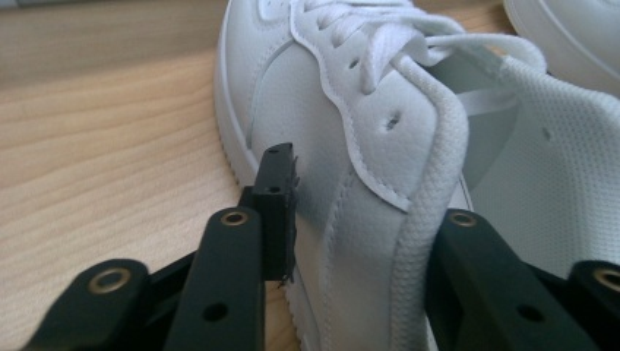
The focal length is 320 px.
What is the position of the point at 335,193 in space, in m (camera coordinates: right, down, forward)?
(0.007, 0.005, 0.087)

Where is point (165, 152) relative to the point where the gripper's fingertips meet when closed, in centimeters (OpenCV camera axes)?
(-8.2, -1.8, 4.5)

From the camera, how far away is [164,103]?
170 mm

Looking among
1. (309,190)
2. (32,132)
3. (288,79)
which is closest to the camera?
(309,190)

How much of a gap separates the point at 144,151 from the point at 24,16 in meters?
0.103

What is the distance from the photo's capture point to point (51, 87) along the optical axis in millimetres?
155

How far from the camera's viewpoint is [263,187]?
0.274 feet

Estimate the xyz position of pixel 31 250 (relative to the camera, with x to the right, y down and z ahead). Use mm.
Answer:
(-108, 30, 122)

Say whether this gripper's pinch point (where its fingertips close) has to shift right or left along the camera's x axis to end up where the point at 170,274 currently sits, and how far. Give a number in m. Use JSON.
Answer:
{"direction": "left", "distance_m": 0.042}

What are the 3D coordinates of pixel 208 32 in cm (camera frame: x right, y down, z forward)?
(-6.4, -9.1, 20.2)

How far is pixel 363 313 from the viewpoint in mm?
82

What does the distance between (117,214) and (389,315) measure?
0.121 metres

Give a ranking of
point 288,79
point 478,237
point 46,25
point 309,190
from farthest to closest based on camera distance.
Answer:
1. point 46,25
2. point 288,79
3. point 309,190
4. point 478,237

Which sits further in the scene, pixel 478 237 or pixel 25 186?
pixel 25 186

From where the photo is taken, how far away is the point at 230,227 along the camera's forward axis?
0.232 ft

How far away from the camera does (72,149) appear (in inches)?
5.68

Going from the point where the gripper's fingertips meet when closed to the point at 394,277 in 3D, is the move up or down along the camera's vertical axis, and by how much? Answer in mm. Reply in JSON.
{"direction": "down", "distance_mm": 18}

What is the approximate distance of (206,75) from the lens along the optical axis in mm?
186

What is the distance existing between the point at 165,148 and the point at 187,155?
0.037ft

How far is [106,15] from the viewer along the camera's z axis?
185 millimetres

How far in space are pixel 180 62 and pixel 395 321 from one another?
0.177m

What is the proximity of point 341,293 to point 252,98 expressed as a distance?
8.7cm

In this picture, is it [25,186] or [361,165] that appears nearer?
[361,165]

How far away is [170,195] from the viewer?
148mm

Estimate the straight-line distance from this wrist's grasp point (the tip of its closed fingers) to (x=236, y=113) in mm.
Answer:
66
